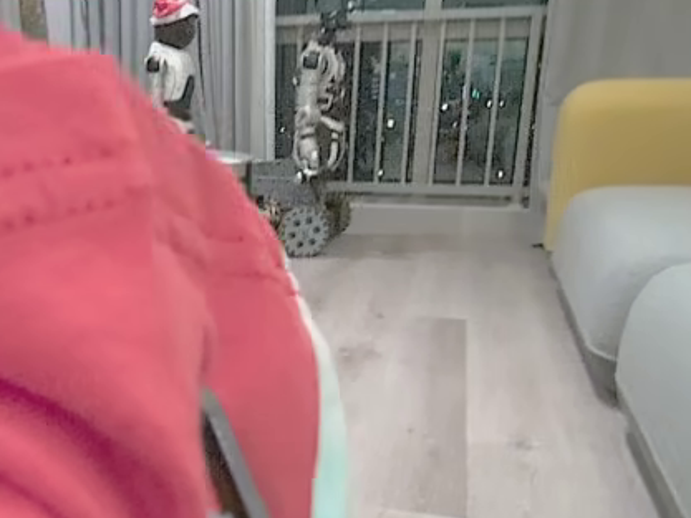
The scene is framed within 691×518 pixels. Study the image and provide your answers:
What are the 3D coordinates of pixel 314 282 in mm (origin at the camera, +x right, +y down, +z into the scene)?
(-114, 85, 2935)

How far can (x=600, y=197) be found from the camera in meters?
2.669

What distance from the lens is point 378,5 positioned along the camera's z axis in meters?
4.148

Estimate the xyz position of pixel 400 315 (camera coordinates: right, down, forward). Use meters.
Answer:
(0.153, 0.173, 2.589)

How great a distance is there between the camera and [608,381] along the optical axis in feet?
6.434

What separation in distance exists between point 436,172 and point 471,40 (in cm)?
62.3

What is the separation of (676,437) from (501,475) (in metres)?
0.330

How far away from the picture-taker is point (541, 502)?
57.85 inches

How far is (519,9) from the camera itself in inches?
158.49

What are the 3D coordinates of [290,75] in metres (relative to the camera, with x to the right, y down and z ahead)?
(-0.268, -0.881, 4.068)

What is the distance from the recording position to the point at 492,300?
283.5 centimetres

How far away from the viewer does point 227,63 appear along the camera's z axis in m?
3.953

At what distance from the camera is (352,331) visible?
2418 mm

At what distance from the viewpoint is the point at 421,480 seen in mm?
1511
